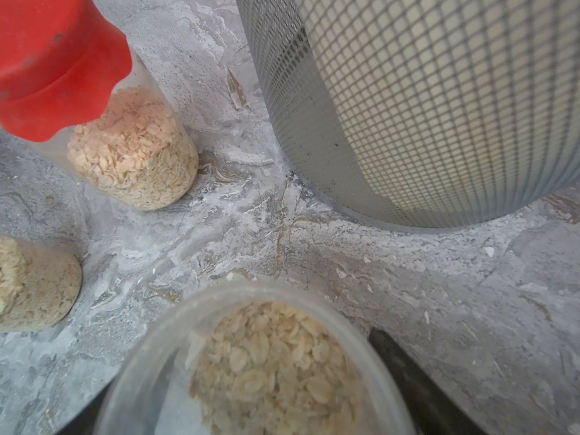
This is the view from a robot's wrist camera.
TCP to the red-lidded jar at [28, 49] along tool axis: 5 centimetres
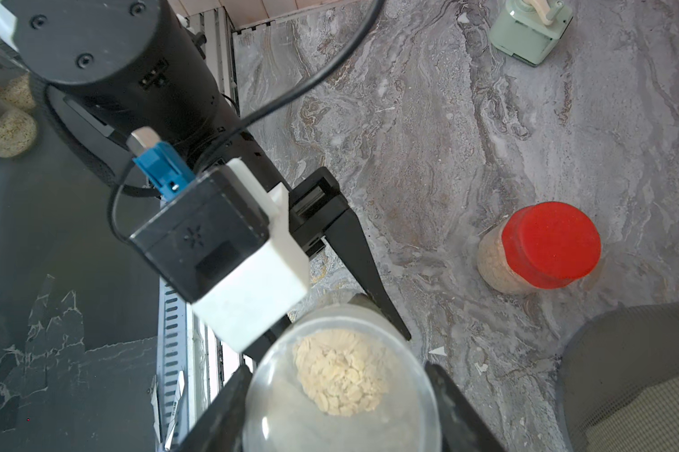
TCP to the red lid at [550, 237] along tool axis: 16 centimetres
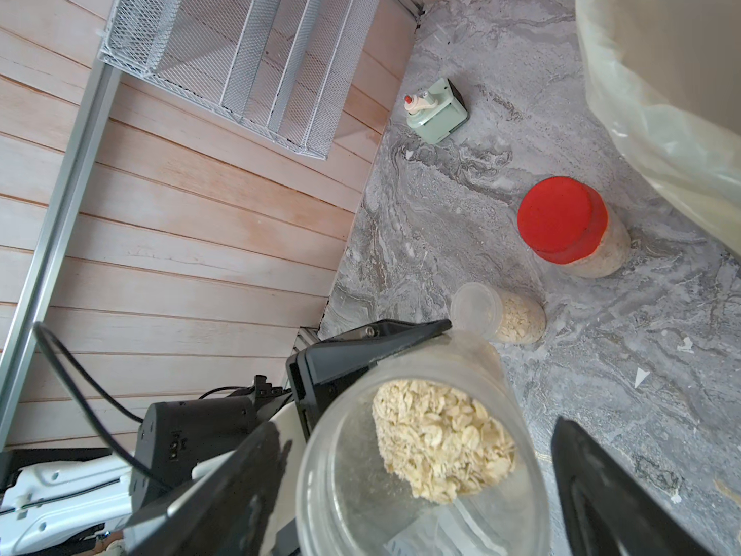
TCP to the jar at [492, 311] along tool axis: 21 centimetres
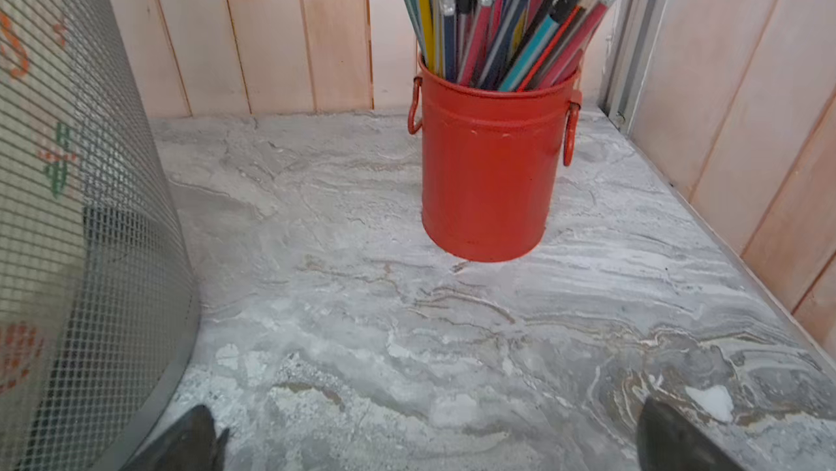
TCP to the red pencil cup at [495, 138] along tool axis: 17 centimetres
